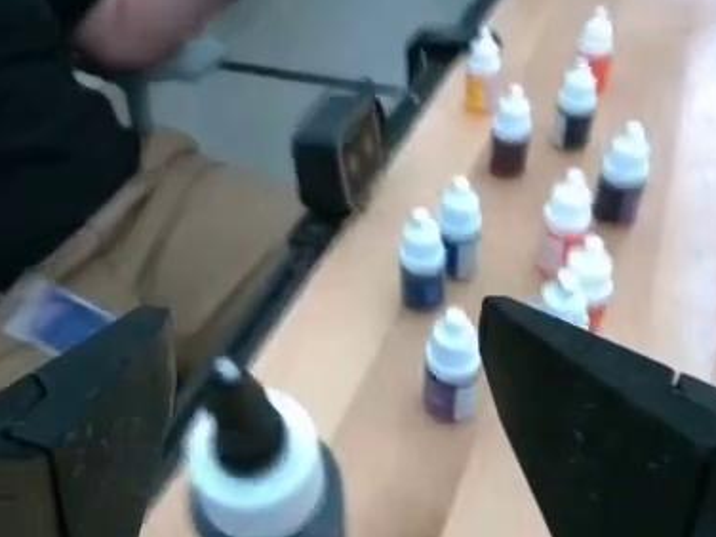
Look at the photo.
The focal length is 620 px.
### How far to go forward till I'm level with the dark food coloring bottle @ (625, 162)? Answer in centimetres.
I'd say 16.6 cm.

### how far from the white cap @ (461, 219) are the gripper tips right now
Answer in centimetres.
My estimate: 16.4 cm.

### From the jaws, how far left or right is the dark food coloring bottle @ (625, 162)? Answer in centimetres.
Something like 14.5 cm to the right.

